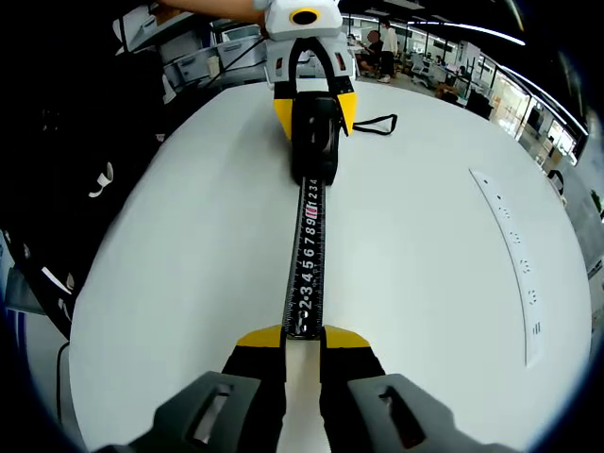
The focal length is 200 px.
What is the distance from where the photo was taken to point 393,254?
0.155m

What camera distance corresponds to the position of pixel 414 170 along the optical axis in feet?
0.711

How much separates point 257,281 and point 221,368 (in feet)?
0.242

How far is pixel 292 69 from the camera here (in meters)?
0.160

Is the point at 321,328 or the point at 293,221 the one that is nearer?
the point at 321,328

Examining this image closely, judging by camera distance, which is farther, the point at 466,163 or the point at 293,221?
the point at 466,163

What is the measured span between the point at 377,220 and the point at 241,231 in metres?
0.125

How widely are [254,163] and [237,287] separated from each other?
0.501ft

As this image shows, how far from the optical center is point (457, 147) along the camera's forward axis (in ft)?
0.859

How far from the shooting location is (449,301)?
0.127 m

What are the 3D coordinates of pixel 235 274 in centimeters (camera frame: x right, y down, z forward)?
(-5.6, 3.3, 15.0)

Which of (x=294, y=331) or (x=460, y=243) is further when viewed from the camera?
(x=460, y=243)

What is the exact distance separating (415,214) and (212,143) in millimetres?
299

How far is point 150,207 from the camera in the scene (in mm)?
199

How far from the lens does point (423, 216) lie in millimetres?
176

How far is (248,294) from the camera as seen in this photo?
14.1 cm

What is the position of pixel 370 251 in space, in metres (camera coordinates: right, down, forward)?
(0.053, 0.015, 0.158)

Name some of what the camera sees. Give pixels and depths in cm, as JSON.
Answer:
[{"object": "case", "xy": [314, 142], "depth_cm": 16.4}, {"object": "blade", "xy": [309, 255], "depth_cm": 14.8}]
